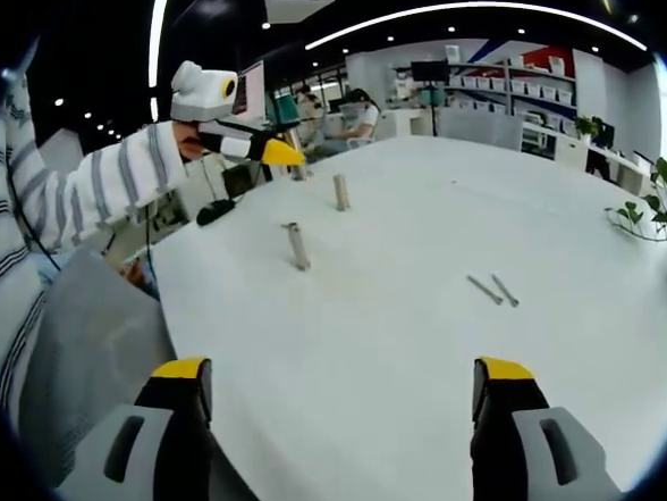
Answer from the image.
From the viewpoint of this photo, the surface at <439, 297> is 231 millimetres away.
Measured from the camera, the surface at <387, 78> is 4243 millimetres away.
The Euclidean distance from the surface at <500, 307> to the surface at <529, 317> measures 36 millimetres.
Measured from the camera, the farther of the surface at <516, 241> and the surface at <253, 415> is the surface at <516, 241>.
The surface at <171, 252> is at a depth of 435 millimetres.
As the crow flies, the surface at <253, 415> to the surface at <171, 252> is 419 millimetres.
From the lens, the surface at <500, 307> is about 198 millimetres away.
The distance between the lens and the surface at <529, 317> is 176 millimetres.
